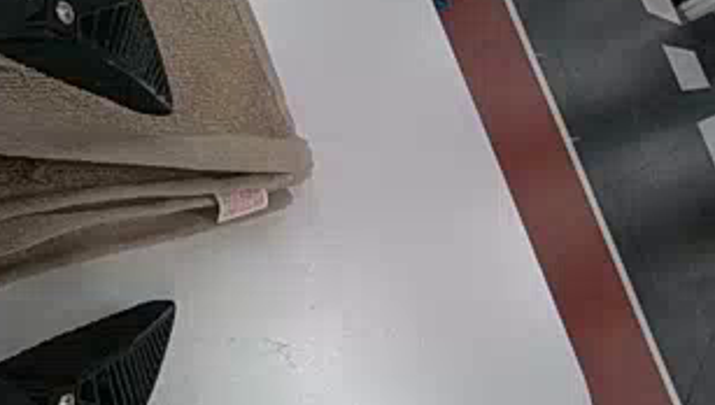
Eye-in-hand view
Which has the larger depth value, the surface at (592, 392) or the surface at (68, 215)? -> The surface at (592, 392)
Estimate how far from the lens the surface at (185, 219) is. -> 0.22 m
Measure how far the surface at (257, 240) and the surface at (683, 84) are from each other. -> 6.45 m
Given the surface at (257, 240) and the surface at (629, 233), return the one farther from the camera. -> The surface at (629, 233)
I need to know which of the surface at (590, 215) and the surface at (683, 84) is farther from the camera. -> The surface at (683, 84)
